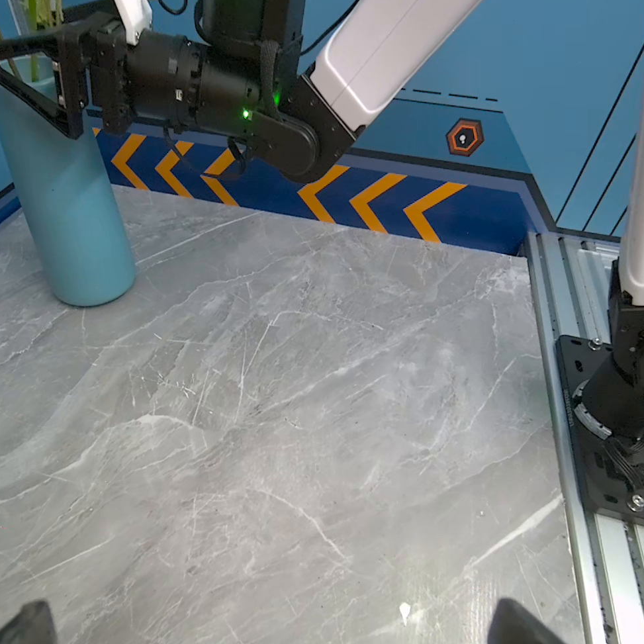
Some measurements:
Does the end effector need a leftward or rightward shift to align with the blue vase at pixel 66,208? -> Left.
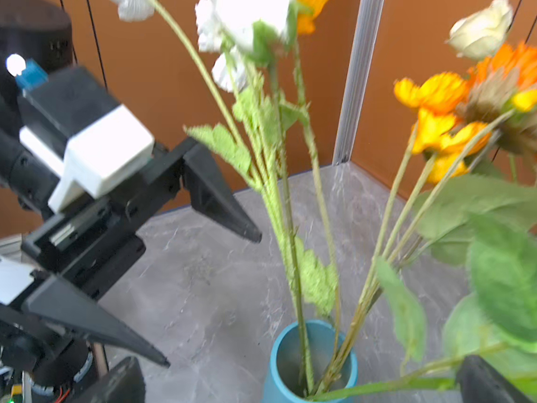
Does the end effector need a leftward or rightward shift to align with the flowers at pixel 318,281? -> Right.
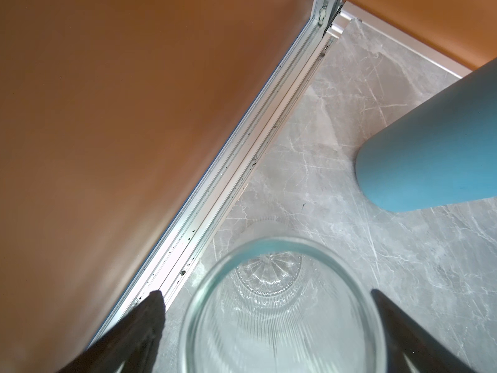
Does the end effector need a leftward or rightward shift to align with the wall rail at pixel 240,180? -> Left.
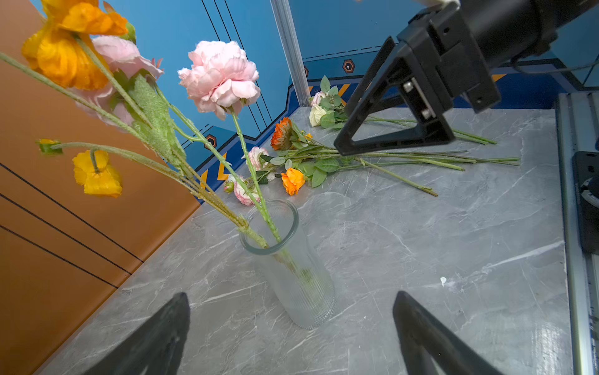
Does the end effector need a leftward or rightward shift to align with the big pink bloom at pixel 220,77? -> Left.
